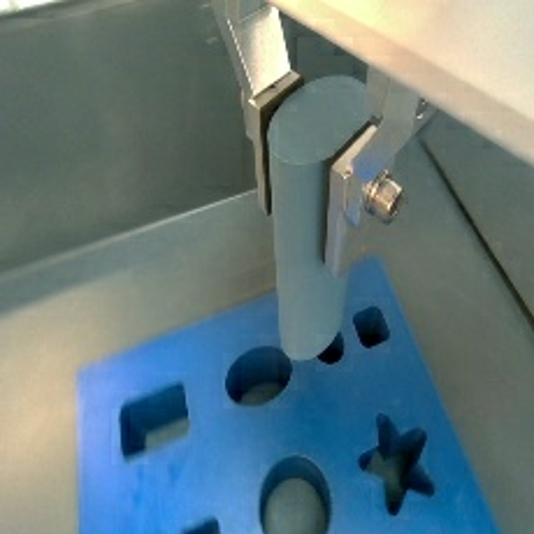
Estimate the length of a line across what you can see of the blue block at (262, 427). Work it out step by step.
True size ≈ 23.8 cm
Endpoints: (80, 427), (451, 427)
Size in pixels = 451 - 80 = 371 px
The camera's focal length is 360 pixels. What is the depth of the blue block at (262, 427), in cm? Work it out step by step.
Depth = focal length · true size / size in pixels = 360 · 23.8 / 371 = 23.1 cm
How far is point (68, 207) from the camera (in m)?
0.328
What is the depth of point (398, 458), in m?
0.263
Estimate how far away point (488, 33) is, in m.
0.065
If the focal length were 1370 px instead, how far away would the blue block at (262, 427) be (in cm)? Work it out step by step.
Depth = focal length · true size / size in pixels = 1370 · 23.8 / 371 = 87.9 cm
